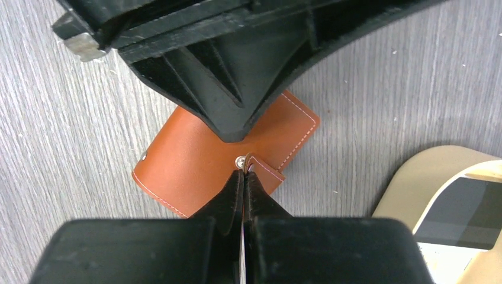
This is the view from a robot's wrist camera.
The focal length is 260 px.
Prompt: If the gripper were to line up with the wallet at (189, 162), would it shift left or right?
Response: Looks like left.

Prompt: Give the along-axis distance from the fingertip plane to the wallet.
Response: Something like 0.008 m.

